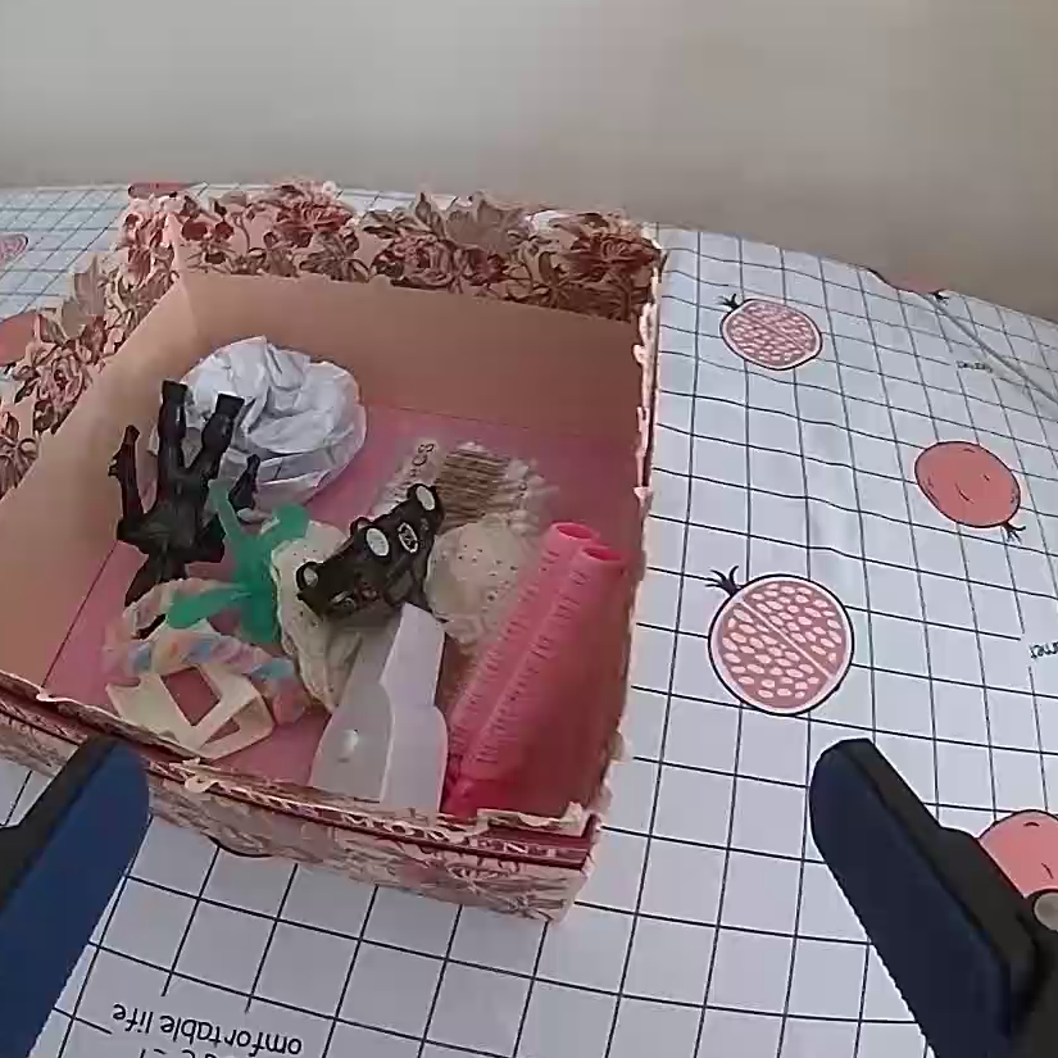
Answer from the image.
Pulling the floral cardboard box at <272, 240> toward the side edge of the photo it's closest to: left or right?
Left.

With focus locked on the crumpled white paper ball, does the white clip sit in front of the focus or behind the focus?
In front of the focus.

